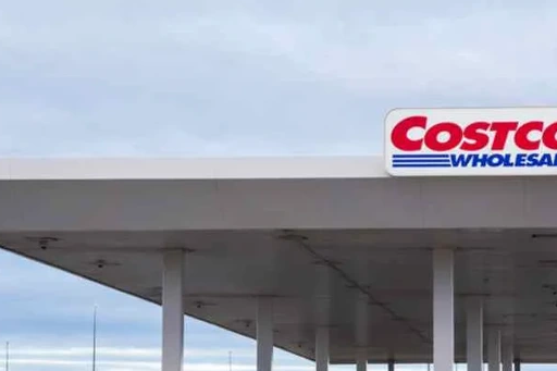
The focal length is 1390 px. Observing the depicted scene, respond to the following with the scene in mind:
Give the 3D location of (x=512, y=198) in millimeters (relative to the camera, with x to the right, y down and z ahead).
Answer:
(3154, 171, 18555)

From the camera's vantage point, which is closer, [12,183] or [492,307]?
[12,183]

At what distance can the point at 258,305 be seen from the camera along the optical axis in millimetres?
30309

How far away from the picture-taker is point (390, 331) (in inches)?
1589

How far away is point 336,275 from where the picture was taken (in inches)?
1029

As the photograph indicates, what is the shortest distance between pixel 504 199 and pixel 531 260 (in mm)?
4850

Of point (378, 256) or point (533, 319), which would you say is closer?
point (378, 256)

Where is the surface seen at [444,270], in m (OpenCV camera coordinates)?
(2.53, 1.29, 21.06)

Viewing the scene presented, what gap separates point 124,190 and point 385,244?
169 inches

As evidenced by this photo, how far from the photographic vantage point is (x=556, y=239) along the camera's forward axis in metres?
20.4

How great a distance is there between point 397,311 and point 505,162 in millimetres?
16210

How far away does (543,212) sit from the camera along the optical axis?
61.2 feet

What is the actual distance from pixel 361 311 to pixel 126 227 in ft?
49.2

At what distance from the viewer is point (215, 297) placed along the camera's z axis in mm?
31066

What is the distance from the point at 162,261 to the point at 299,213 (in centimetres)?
453

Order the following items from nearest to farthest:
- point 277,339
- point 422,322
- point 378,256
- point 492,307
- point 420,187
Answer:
point 420,187 < point 378,256 < point 492,307 < point 422,322 < point 277,339

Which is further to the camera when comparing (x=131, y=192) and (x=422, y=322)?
(x=422, y=322)

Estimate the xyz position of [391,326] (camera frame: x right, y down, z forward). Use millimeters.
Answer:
(3154, 3965, 38725)

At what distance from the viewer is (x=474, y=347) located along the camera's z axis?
30.5m

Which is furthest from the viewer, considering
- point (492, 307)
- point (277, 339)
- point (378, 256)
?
point (277, 339)

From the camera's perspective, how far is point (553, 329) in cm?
3858

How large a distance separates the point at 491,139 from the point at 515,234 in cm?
233

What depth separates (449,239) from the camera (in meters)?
20.4
